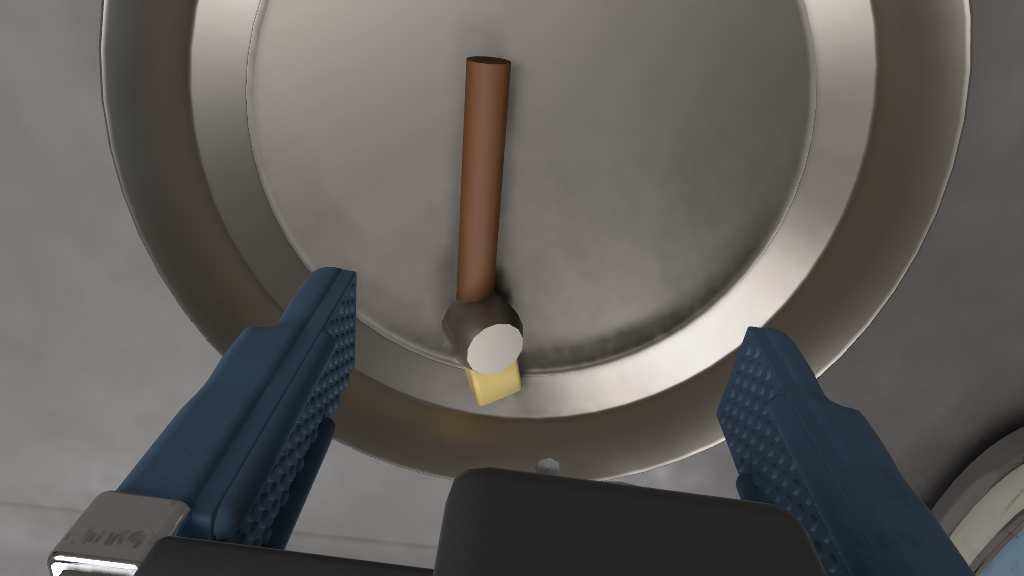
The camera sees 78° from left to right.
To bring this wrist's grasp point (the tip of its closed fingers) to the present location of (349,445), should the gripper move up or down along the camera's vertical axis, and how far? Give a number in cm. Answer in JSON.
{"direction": "down", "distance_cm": 9.0}

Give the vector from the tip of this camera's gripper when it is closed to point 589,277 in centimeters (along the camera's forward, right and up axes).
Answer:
(27.5, 4.5, 2.2)

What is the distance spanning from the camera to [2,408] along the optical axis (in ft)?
1.629

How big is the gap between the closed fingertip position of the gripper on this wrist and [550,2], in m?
0.262

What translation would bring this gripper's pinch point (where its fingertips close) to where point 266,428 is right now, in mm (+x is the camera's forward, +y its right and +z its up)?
(-58, -47, -8)

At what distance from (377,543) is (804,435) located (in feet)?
1.707

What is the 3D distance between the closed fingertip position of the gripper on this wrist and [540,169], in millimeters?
256

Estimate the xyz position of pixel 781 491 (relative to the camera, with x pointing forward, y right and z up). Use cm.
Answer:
(12.5, 5.3, -4.0)

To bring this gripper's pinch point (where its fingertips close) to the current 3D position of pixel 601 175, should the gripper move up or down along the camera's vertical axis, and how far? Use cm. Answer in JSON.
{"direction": "up", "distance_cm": 8.6}

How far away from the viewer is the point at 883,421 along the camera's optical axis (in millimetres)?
495

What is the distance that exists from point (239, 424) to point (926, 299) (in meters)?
0.483

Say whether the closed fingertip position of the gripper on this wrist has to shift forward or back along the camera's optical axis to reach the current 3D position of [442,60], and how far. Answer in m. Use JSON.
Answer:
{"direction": "forward", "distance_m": 0.210}

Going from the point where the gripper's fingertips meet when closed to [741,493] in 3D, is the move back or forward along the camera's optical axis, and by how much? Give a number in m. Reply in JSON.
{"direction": "back", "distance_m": 0.021}

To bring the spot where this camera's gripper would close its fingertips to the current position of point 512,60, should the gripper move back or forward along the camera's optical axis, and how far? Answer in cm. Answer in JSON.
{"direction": "forward", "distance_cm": 21.0}

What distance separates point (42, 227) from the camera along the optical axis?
0.425 meters

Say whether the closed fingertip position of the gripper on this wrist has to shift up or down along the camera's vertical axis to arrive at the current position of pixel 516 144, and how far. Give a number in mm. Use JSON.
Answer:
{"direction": "up", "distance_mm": 103}

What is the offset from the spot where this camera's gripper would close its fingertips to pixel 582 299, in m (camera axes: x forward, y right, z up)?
(0.283, 0.041, 0.006)

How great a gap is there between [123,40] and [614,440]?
375mm

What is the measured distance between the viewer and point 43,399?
19.37 inches

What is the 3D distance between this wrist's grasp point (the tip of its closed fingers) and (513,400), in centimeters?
31.8
